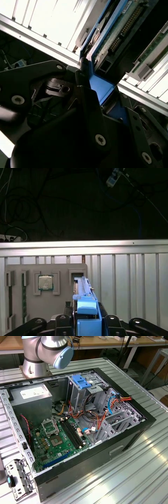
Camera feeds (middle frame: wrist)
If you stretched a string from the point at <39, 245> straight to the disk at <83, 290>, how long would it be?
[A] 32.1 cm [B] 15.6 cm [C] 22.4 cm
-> [C]
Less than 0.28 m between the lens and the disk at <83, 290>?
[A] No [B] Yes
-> [B]
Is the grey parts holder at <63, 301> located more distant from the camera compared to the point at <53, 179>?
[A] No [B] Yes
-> [A]
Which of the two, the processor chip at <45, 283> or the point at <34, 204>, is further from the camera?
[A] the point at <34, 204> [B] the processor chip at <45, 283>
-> [A]
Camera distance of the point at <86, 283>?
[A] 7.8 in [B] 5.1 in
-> [A]
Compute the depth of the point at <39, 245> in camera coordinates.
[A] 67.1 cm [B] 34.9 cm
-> [B]
